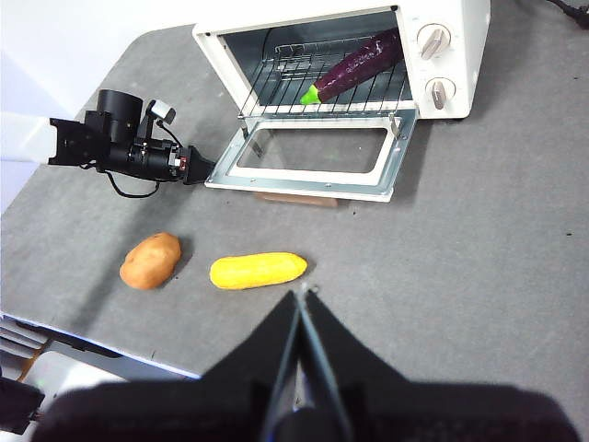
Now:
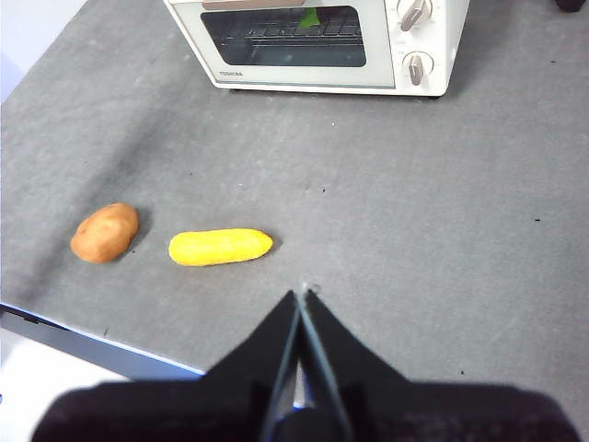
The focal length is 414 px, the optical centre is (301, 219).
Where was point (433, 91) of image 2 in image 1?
[457, 114]
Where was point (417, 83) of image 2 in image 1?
[440, 107]
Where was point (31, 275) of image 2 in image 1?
[83, 303]
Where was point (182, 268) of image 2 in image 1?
[222, 291]
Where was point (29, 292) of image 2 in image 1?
[82, 319]
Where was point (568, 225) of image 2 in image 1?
out of view
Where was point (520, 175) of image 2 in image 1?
[549, 190]
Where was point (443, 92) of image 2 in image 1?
[466, 114]
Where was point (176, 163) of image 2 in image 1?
[213, 193]
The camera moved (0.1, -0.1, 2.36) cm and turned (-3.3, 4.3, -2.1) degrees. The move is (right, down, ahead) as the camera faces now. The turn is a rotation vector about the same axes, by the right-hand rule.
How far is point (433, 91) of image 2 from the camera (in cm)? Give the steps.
Same point in image 1: (457, 114)
Lens distortion: small
Without the rotation = (457, 114) rotated by (3.3, -4.3, 2.1) degrees = (429, 96)
Shift in y = 96 - 91 = 5 px, too small to triangulate
Estimated depth: about 53.4 cm
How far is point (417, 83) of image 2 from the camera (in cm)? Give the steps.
Same point in image 1: (440, 107)
Lens distortion: small
Without the rotation = (440, 107) rotated by (3.3, -4.3, 2.1) degrees = (413, 88)
Shift in y = 88 - 83 = 5 px, too small to triangulate
Estimated depth: about 51.4 cm
